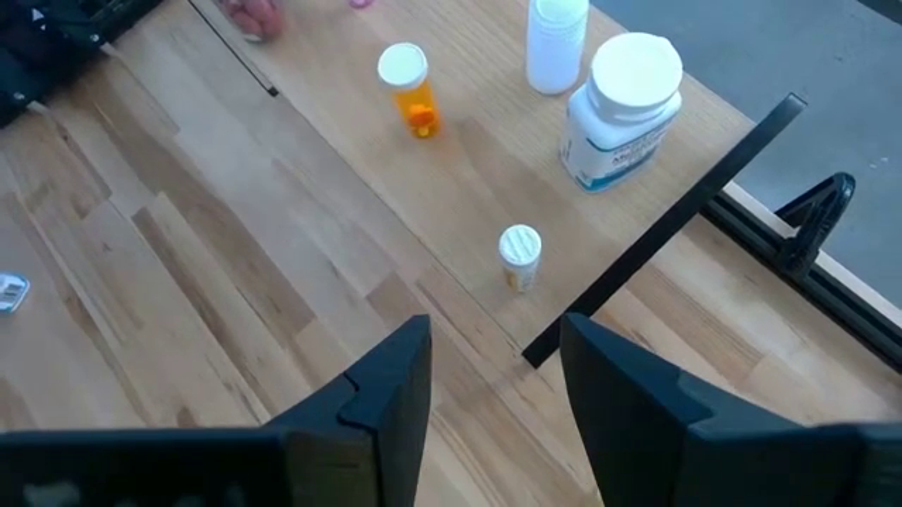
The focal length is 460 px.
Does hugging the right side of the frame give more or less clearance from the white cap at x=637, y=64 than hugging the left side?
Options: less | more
less
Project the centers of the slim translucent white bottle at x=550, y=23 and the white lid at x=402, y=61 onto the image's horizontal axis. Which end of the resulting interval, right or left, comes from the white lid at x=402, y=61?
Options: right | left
left
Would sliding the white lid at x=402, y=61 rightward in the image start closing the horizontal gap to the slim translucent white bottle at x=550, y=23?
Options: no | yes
yes
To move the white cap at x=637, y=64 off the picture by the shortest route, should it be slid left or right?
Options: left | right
right
